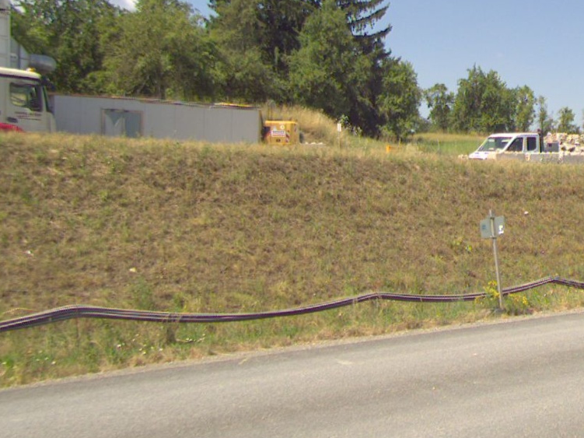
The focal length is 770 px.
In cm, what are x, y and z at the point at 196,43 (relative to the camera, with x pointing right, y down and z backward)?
(-570, -1050, -4966)

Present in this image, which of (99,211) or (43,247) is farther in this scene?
(99,211)

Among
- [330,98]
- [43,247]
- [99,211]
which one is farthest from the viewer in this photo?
[330,98]

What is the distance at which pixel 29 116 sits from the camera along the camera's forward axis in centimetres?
2607

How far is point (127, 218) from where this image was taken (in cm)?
1239

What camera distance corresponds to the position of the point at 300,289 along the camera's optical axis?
475 inches

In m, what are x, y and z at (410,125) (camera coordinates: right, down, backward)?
(10.81, -8.23, -69.74)

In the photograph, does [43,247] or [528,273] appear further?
[528,273]

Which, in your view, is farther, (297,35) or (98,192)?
(297,35)

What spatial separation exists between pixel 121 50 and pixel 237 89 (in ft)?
64.9

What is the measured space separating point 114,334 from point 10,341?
3.88 feet

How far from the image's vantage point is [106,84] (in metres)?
58.4

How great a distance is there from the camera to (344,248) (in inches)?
526

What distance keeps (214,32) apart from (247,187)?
46505mm

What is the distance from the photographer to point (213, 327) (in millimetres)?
10597

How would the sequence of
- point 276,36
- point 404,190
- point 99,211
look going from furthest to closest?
point 276,36, point 404,190, point 99,211

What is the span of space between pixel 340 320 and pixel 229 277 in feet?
7.61

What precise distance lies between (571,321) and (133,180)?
734cm

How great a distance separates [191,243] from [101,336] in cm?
331

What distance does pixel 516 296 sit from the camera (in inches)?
502

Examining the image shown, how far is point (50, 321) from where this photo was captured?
824 cm

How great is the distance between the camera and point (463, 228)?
15260mm

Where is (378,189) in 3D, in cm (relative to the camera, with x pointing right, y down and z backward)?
(174, -58, -1549)
